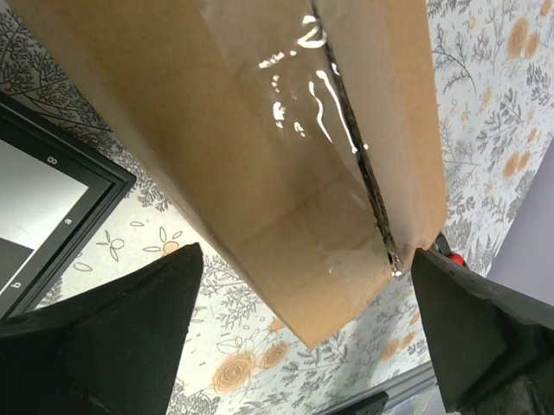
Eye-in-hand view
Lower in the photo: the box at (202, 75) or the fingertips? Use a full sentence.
The fingertips are lower in the photo.
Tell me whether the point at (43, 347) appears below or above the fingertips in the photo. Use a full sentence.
The point at (43, 347) appears below the fingertips in the photo.
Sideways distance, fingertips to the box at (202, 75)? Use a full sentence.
Centering the tool tip on the box at (202, 75) calls for a sideways translation of 22 mm left.
